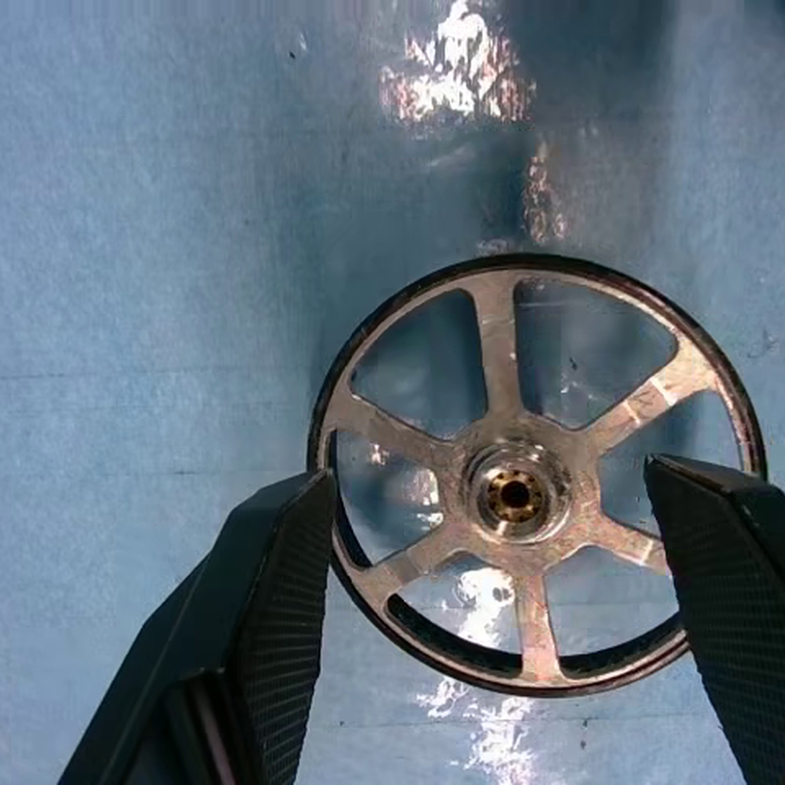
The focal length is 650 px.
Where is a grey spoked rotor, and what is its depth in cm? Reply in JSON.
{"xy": [519, 486], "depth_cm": 11.3}
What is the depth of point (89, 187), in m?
0.131
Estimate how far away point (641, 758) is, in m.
0.175
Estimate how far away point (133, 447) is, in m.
0.149
